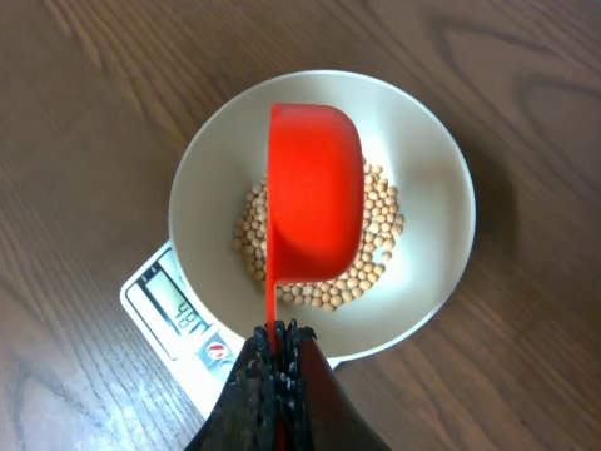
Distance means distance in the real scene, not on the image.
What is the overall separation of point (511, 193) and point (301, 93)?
0.185 metres

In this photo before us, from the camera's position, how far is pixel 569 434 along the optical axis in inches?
11.04

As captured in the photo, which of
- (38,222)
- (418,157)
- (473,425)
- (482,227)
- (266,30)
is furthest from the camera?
(266,30)

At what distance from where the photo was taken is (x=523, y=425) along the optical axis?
0.929ft

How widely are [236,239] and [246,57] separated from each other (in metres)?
0.192

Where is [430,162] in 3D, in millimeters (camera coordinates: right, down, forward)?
(76, -38, 247)

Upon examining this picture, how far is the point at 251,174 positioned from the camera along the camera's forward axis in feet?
0.957

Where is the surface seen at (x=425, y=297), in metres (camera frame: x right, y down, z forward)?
(0.066, 0.038, 0.223)

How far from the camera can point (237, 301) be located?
24.7 cm

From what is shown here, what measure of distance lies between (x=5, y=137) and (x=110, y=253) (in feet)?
0.570

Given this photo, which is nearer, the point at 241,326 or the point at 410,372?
the point at 241,326

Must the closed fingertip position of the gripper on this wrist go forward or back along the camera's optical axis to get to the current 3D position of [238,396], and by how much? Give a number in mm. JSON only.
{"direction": "back", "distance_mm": 24}

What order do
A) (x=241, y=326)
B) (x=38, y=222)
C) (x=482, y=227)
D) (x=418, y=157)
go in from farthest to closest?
(x=38, y=222)
(x=482, y=227)
(x=418, y=157)
(x=241, y=326)

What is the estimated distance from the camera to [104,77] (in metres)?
0.382

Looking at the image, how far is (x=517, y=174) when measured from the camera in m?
0.328

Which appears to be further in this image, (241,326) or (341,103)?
(341,103)

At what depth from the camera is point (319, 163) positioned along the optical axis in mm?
109

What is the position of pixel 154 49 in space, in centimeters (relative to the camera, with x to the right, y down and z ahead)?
(-14.3, -17.3, 38.6)

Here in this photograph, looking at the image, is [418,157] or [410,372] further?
[410,372]

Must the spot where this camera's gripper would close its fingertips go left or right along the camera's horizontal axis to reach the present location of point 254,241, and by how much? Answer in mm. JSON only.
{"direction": "left", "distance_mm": 24}

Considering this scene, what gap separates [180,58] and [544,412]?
1.346ft

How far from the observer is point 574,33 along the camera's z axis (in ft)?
1.168

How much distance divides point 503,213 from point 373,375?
157 millimetres

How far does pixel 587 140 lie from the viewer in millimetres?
331

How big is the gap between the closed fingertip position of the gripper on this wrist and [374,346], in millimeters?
122

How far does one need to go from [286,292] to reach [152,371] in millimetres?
130

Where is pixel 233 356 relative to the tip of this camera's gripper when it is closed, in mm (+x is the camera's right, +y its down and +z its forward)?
(-40, 59, 194)
